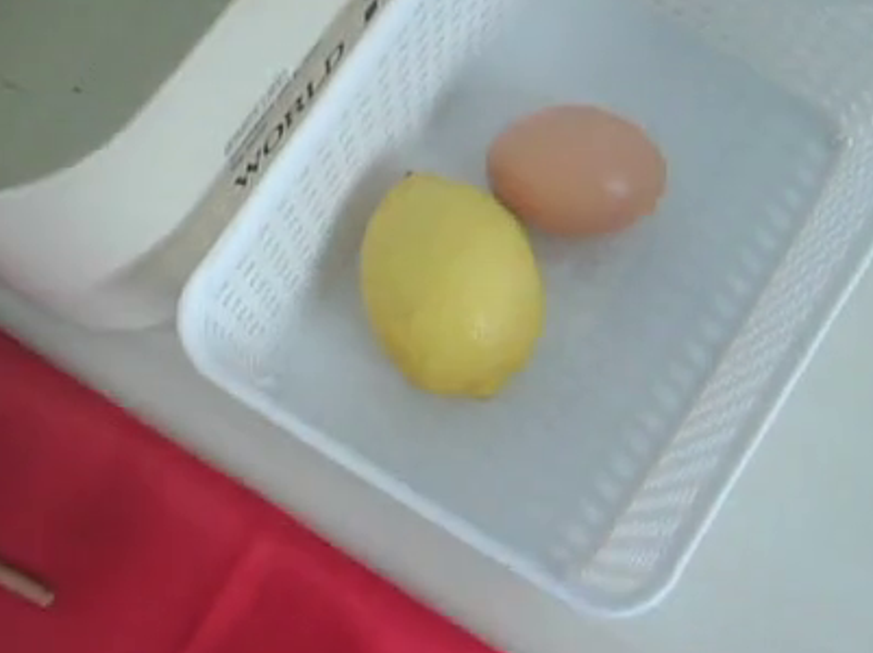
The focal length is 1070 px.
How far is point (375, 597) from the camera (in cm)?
34.5
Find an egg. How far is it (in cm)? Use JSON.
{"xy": [578, 168], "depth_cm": 33.5}
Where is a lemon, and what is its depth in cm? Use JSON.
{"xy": [451, 281], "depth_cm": 31.4}
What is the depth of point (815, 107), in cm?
37.4
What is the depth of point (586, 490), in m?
0.357
